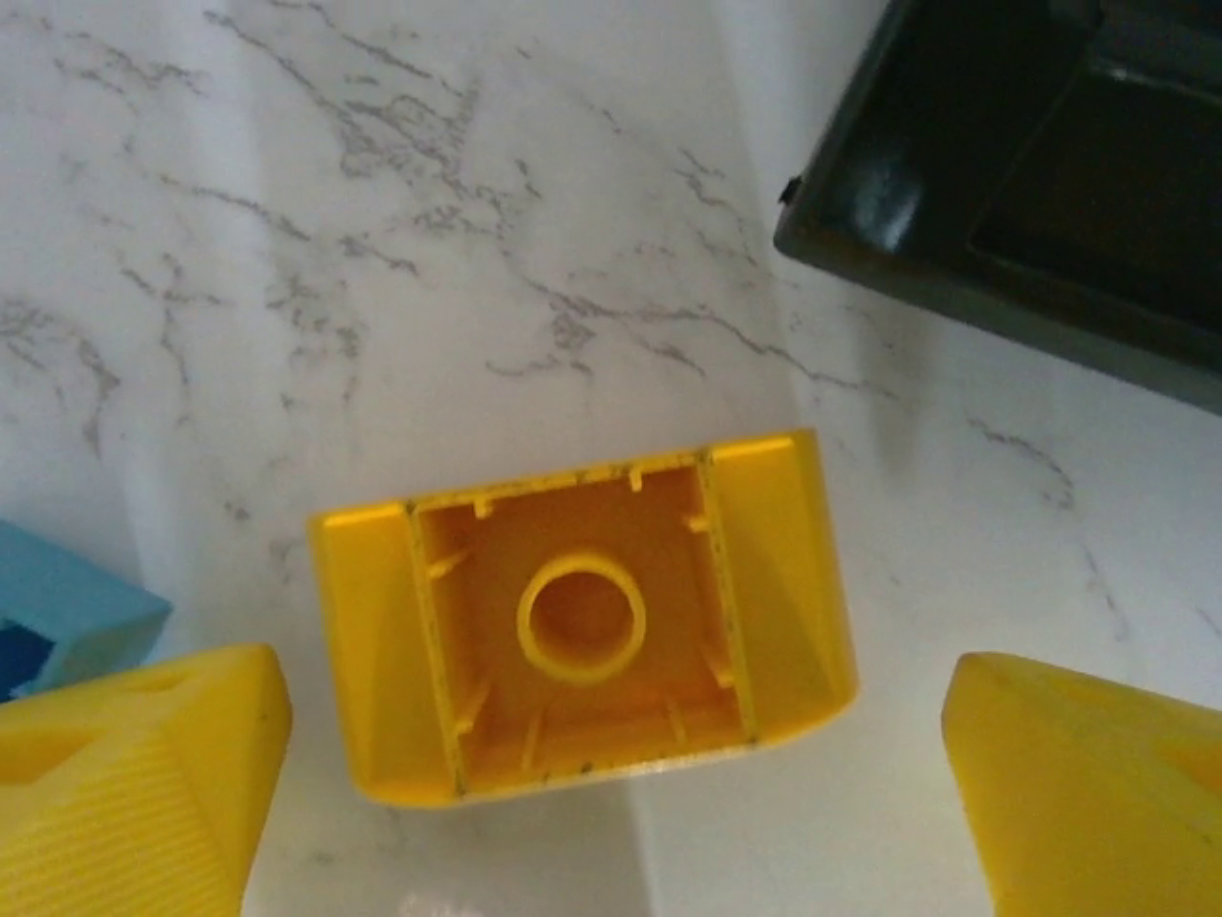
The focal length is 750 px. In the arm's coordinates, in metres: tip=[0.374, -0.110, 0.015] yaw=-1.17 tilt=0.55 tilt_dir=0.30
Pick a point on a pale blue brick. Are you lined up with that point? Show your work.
Pale blue brick: at (67, 608)
Going straight down, the gripper lands at: (615, 688)
Offset right in the image ≈ -0.063 m
Offset up in the image ≈ 0.012 m
Image right, in the arm's axes = (cos(yaw), sin(yaw)) = (cos(-1.17), sin(-1.17)) = (0.390, -0.921)
Image up, in the arm's axes = (-sin(yaw), cos(yaw)) = (0.921, 0.390)
Move = offset right × image right + offset up × image up = -0.063 × (0.390, -0.921) + 0.012 × (0.921, 0.390) = (-0.014, 0.063) m
Target = tip + move = (0.374, -0.110) + (-0.014, 0.063) = (0.360, -0.047) m
Length of the move = √((-0.014)² + 0.063²) = 0.065 m
Lined up (within 0.02 m)? 0.065 ≥ 0.02, so no
